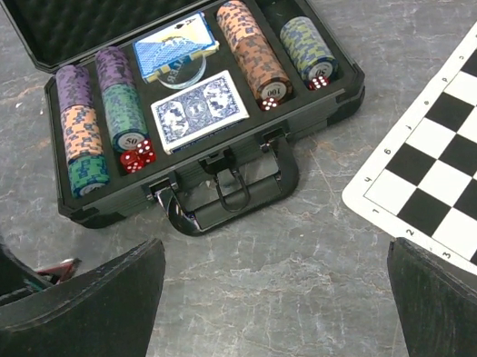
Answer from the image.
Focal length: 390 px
My fingers vs the black handle: how far apart, left to right? [cm]
left 0.6 cm
distance camera the black handle
1) 25.6 cm
2) 38.8 cm
2)
